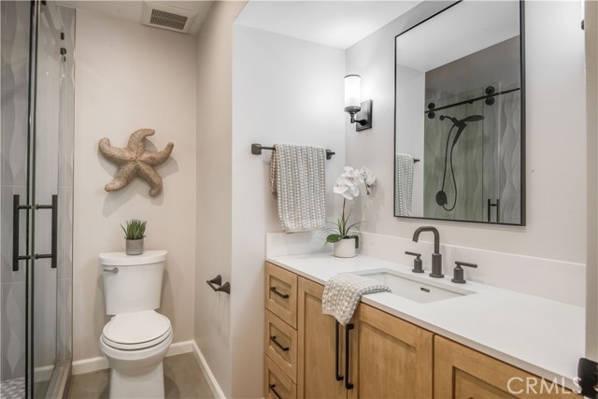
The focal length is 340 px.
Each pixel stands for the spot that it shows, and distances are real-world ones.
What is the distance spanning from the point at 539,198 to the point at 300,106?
4.36ft

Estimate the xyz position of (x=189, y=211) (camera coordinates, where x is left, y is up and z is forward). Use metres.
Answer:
(0.84, -0.09, 2.64)

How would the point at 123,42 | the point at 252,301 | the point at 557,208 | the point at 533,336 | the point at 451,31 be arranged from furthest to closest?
the point at 123,42 → the point at 252,301 → the point at 451,31 → the point at 557,208 → the point at 533,336

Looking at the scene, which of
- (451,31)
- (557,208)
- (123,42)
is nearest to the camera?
(557,208)

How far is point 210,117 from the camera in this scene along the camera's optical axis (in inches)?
89.9

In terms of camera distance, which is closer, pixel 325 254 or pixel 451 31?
pixel 451 31

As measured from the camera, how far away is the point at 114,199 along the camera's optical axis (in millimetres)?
2430

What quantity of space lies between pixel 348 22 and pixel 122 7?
1.52m

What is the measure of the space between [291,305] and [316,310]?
212 millimetres

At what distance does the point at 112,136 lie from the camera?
2420 millimetres

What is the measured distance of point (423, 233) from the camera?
5.62 ft

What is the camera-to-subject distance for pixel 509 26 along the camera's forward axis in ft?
4.50

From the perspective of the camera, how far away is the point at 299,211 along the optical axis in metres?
1.96

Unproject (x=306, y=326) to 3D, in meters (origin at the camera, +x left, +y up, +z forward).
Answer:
(-0.04, -0.58, 1.56)

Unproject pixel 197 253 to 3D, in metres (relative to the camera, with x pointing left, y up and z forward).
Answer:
(0.77, -0.41, 2.60)

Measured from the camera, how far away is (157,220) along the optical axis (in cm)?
254

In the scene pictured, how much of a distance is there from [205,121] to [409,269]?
167 cm

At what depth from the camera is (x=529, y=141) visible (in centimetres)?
131

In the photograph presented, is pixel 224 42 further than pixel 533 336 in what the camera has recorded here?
Yes

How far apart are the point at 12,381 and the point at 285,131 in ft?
5.69

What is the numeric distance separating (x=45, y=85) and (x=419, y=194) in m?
1.91

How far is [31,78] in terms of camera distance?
1.42 meters

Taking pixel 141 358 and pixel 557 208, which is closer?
pixel 557 208
